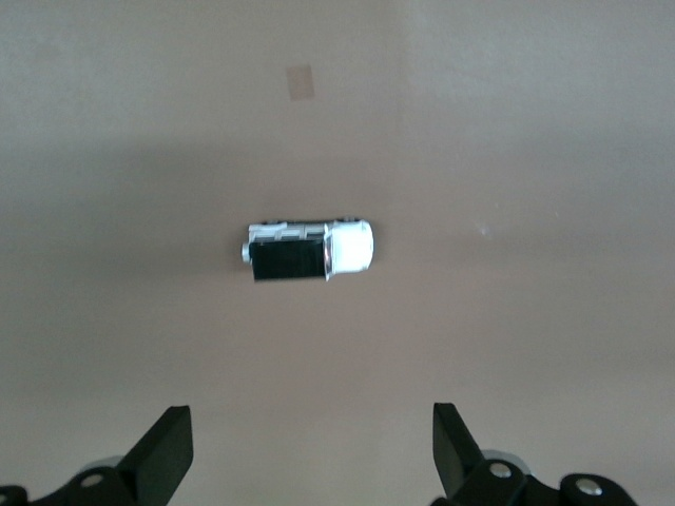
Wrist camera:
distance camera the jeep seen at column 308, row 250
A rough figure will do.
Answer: around 40 cm
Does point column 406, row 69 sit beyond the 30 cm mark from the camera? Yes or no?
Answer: yes
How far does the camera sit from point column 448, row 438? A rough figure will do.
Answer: around 13 cm
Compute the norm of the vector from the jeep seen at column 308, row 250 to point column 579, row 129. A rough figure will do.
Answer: around 30 cm
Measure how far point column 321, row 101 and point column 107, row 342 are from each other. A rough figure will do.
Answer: around 36 cm
